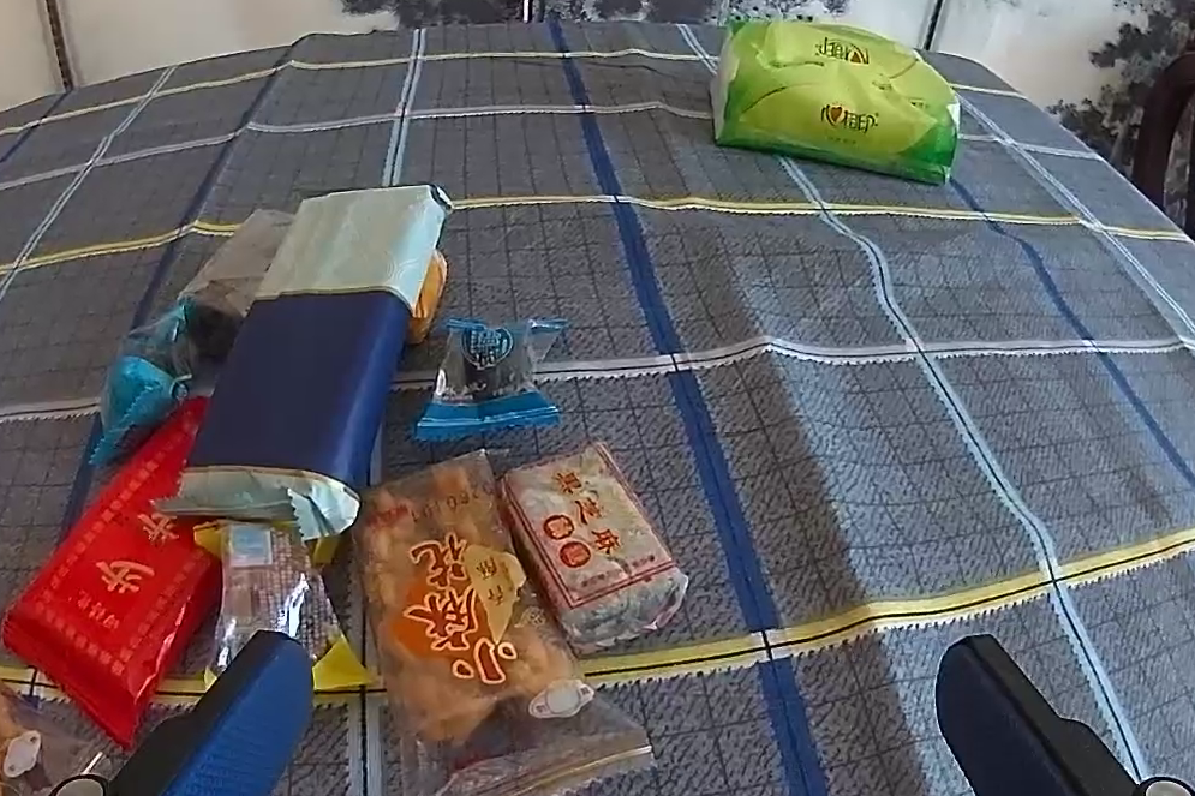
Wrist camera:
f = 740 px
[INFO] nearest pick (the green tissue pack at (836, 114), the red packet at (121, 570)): the red packet
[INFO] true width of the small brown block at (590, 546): 1.3 inches
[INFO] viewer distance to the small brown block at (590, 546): 7.0 inches
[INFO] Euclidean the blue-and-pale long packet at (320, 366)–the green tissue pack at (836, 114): 11.7 inches
